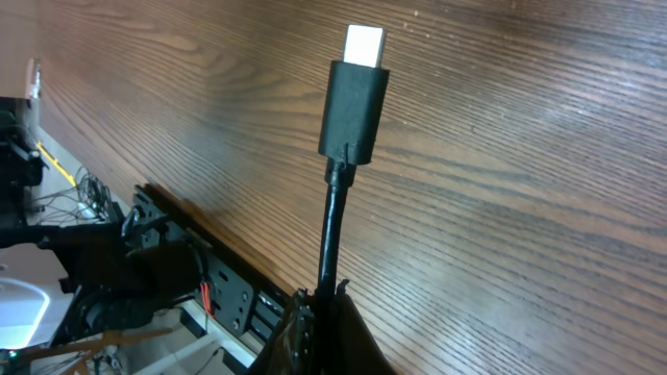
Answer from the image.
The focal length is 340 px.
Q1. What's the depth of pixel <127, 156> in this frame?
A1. 50.7 centimetres

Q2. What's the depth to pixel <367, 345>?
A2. 6.4 centimetres

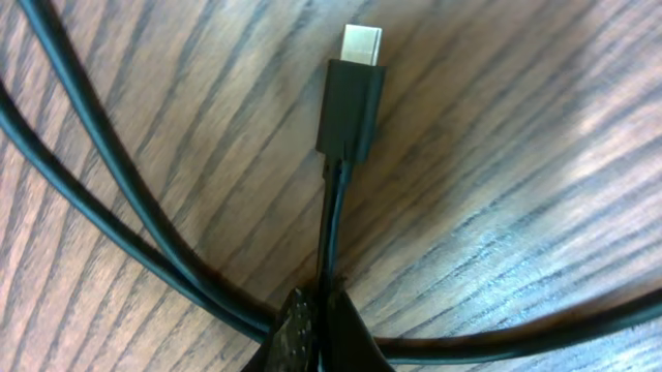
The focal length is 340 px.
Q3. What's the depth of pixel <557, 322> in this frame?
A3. 8.8 centimetres

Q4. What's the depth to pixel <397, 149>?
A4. 7.9 centimetres

